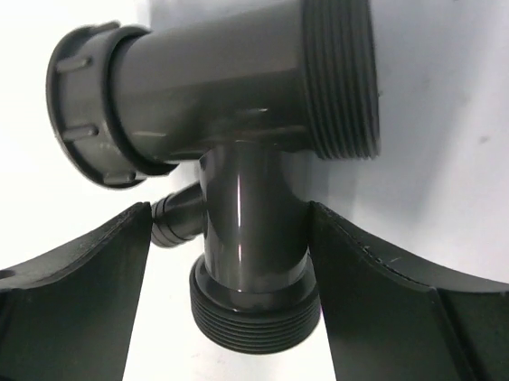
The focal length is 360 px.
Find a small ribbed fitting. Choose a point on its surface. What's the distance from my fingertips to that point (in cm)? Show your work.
Where the fingertips would meet: at (228, 207), depth: about 14.9 cm
Small ribbed fitting: at (340, 81), depth: about 9.3 cm
Forward = object depth - fingertip depth = 9.3 - 14.9 = -5.6 cm
Right of the fingertips: about 3.0 cm
Down from the fingertips: about -3.9 cm
Distance = sqrt(forward^2 + right^2 + down^2) = sqrt((-5.6)^2 + 3.0^2 + (-3.9)^2) = 7.5 cm
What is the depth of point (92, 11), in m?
0.18
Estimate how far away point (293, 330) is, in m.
0.13
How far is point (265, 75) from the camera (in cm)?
10.0
